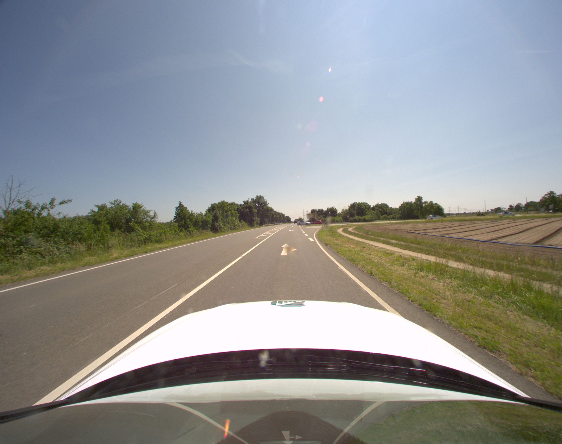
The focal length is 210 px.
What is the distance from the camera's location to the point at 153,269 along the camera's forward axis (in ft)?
22.6

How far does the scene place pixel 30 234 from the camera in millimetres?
9598

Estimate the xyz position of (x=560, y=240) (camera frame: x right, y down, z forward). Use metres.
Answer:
(15.87, 1.11, 12.11)

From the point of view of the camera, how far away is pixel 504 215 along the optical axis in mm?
56743

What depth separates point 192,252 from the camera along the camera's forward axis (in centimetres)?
1076

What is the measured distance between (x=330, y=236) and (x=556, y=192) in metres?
101

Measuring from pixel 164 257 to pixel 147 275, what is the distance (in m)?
3.56

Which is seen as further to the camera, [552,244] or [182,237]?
[182,237]

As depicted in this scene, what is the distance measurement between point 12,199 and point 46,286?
8.57 meters

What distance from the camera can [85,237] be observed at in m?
12.4

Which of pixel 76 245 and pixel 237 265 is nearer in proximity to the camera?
pixel 237 265

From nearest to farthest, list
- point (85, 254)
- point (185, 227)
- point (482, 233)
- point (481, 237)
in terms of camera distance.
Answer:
point (85, 254), point (481, 237), point (482, 233), point (185, 227)

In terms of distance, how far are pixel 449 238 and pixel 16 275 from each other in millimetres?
22638

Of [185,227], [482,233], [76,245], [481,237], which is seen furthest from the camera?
[185,227]

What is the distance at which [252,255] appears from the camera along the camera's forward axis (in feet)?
30.5

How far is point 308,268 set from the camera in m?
6.60

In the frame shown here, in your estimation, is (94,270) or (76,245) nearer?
(94,270)

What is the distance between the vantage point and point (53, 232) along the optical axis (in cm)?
1142

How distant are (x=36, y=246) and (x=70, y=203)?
2.97m

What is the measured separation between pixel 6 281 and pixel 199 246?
316 inches

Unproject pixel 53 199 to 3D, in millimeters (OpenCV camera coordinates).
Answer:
(-12386, -1138, 11227)

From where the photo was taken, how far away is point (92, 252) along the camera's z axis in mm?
10768

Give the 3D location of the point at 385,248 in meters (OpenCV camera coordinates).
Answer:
(5.48, 1.52, 11.49)
